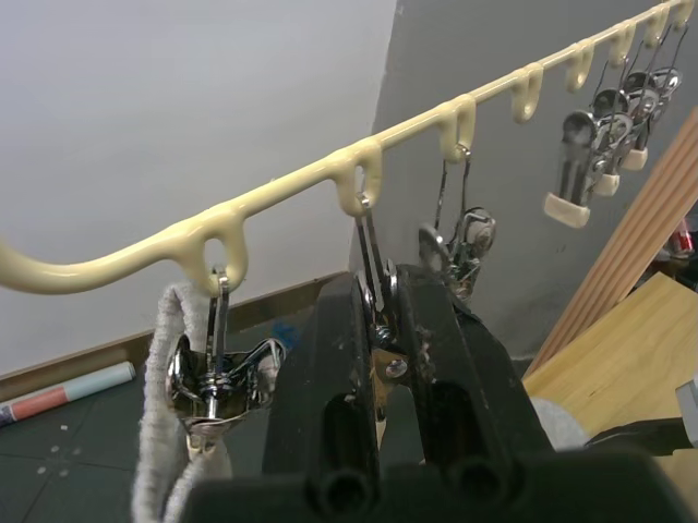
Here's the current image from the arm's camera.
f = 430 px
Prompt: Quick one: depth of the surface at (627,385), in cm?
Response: 36.2 cm

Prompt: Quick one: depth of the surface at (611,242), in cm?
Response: 44.5 cm

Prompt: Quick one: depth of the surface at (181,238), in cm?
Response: 9.0 cm

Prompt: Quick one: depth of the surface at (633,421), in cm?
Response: 33.3 cm

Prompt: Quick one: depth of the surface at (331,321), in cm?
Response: 8.1 cm

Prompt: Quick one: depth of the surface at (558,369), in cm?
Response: 36.5 cm

